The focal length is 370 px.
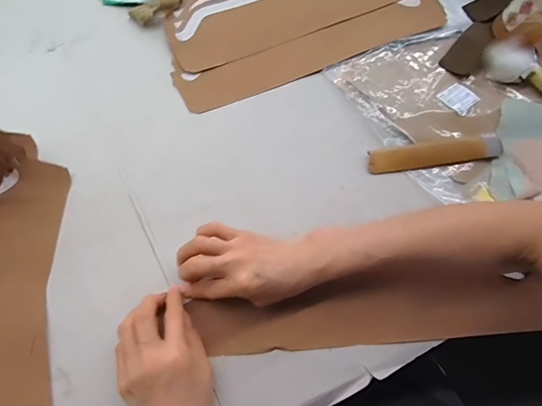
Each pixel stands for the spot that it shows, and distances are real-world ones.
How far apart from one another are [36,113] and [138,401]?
0.369 metres

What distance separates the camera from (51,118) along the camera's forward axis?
17.88 inches

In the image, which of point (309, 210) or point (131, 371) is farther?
point (309, 210)

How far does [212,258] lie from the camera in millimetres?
356

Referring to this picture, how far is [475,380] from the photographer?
1.925ft

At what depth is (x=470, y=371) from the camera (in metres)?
0.595

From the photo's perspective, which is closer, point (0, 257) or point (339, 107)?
point (0, 257)

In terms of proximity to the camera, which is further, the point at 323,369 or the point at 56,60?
the point at 56,60

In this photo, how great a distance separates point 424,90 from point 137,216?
413 mm

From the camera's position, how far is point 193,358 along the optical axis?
33.7cm

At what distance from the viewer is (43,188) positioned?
0.409m

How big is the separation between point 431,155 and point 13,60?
1.866 ft

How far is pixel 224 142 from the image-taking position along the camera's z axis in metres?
0.459

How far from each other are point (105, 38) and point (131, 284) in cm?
35.4

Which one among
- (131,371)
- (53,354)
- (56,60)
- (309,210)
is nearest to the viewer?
(131,371)

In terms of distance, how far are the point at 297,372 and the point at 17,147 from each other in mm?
384

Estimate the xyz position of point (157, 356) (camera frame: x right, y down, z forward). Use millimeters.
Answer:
(-100, 135, 319)

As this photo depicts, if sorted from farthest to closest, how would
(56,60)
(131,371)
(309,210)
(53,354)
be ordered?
(56,60) > (309,210) > (53,354) > (131,371)

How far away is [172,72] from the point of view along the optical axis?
0.499 meters

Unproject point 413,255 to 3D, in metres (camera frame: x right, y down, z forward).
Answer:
(0.135, 0.050, 0.361)

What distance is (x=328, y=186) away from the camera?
1.490 feet

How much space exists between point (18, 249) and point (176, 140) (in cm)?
21.6

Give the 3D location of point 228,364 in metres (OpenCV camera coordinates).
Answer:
(-0.043, 0.163, 0.369)
